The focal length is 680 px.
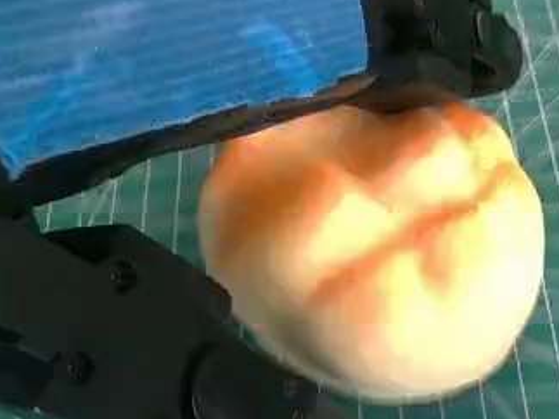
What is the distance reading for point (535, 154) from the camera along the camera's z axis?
178mm

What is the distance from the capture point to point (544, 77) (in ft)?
0.629

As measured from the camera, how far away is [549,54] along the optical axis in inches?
7.72

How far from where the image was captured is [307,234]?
0.119 m

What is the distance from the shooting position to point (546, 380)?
14.6 centimetres

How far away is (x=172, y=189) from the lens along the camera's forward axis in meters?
0.199

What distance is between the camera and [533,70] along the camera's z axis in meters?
0.194
